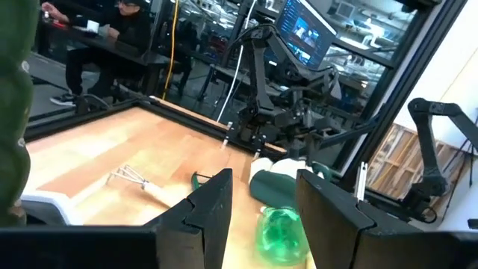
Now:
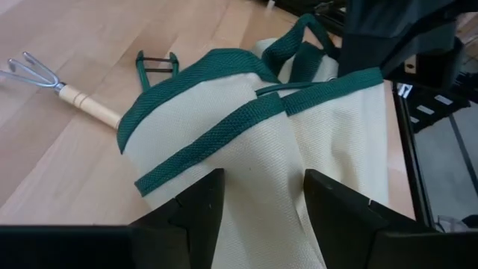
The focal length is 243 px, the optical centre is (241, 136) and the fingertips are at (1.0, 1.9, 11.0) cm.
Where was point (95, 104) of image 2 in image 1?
[165, 194]
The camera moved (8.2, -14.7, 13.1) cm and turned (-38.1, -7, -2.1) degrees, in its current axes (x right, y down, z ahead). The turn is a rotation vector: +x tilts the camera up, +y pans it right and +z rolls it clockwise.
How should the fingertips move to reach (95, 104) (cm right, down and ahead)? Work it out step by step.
In image 1: (165, 194)
Lens distortion: small
Corrected for the turn = (165, 194) rotated by (38.1, 7, 2.1) degrees = (194, 22)
Shift in x = 194 - 95 = 99 px
Pixels from centre = 194 - 241 = -47 px
Depth = (focal length * move right - pixels from centre * move ahead) / shift = (243 * 8.2 - (-47) * 13.1) / 99 = (1992.6 - (-615.7)) / 99 = 2608.3 / 99 = 26.3 cm
Right of the camera = (x - centre x) * depth / focal length = (95 - 241) * 26.3 / 243 = -15.8 cm
Down from the camera = (y - centre y) * depth / focal length = (104 - 136) * 26.3 / 243 = -3.5 cm
Offset = (right, down, depth) - fingertips = (-15.8, -3.5, 26.3) - (1.0, 1.9, 11.0) = (-16.8, -5.4, 15.3) cm
Between the fingers? no
